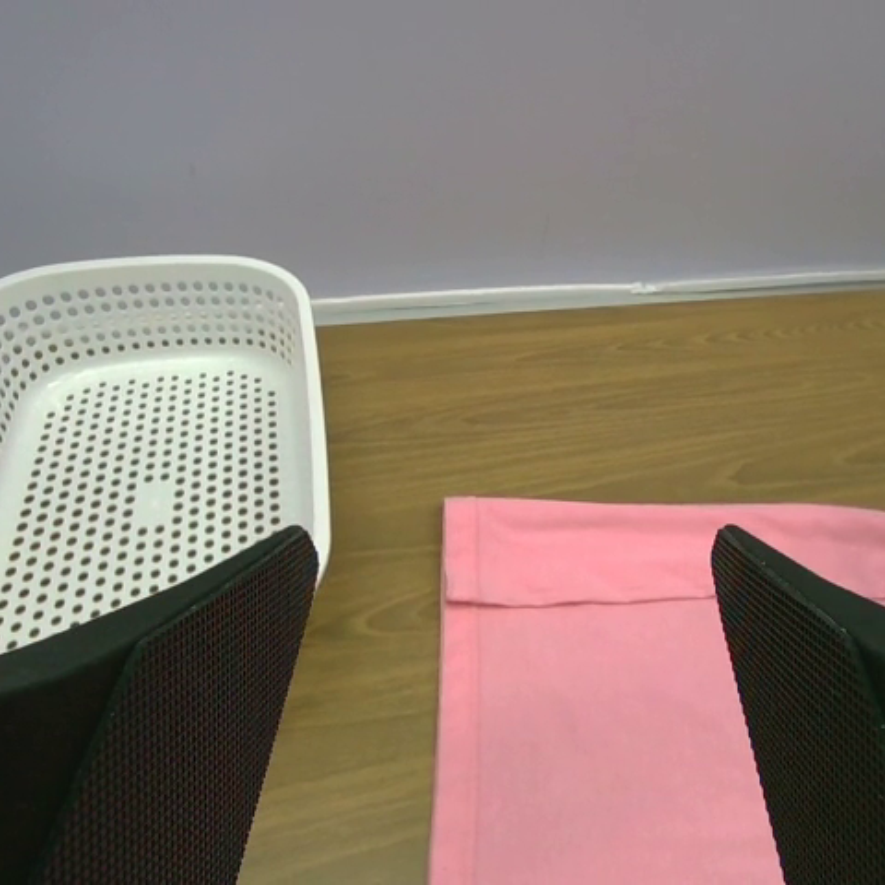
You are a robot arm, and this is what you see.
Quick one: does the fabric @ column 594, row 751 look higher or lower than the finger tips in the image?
lower
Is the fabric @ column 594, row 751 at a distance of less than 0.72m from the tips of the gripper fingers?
yep
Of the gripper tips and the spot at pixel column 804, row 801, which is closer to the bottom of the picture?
the spot at pixel column 804, row 801
